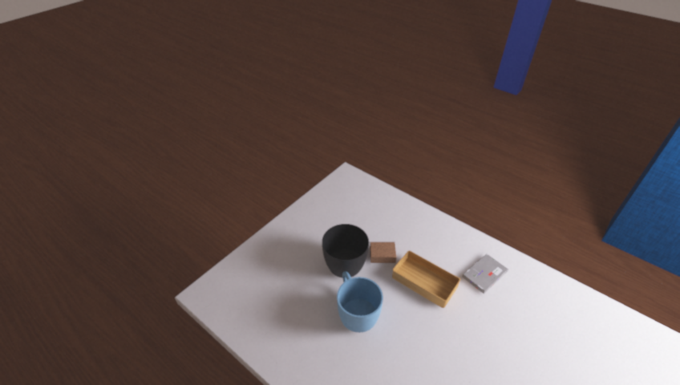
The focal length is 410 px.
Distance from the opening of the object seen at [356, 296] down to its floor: 71 millimeters
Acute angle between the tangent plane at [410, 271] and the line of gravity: 90°
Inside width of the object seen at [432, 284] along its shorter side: 71 millimeters
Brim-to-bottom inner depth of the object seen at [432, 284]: 28 millimeters
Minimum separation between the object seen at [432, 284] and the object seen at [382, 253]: 13 millimeters
